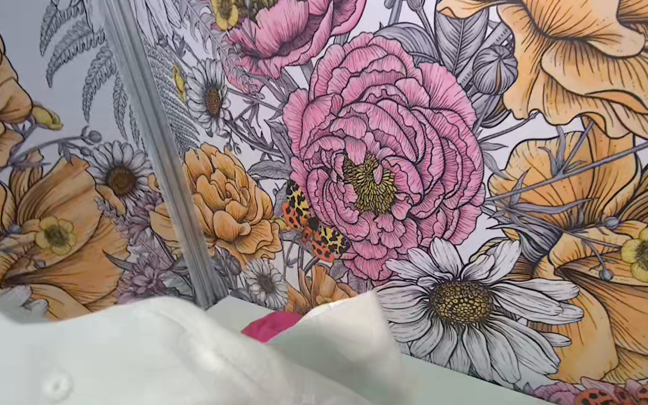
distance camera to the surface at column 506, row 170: 446 mm
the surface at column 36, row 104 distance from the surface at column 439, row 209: 649 mm
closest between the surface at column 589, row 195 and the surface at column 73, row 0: the surface at column 589, row 195
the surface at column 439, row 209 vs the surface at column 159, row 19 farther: the surface at column 159, row 19
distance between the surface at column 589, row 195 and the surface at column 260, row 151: 515 mm
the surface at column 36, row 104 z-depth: 672 mm
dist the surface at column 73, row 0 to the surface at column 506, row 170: 731 mm
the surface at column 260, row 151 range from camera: 683 mm
